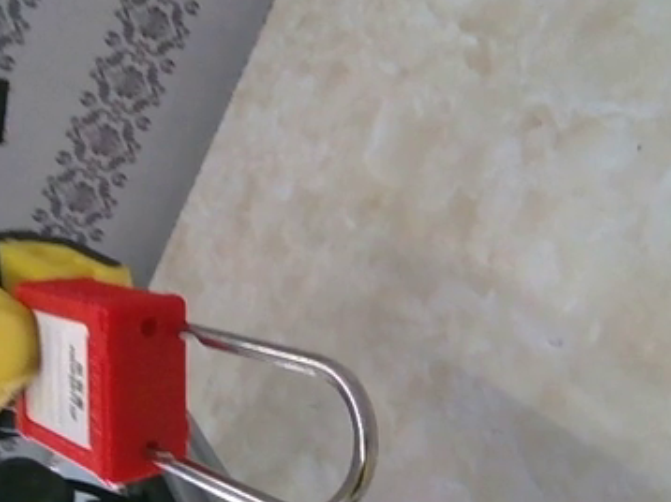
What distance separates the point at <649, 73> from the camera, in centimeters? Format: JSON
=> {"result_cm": 30.6}
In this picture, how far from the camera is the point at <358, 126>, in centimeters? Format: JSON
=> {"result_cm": 47.2}
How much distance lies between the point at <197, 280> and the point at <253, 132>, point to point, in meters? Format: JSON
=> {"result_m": 0.128}
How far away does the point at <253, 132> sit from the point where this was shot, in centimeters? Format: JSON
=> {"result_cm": 59.8}
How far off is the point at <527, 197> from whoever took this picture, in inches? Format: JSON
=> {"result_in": 13.3}
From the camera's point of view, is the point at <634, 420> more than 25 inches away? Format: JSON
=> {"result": false}
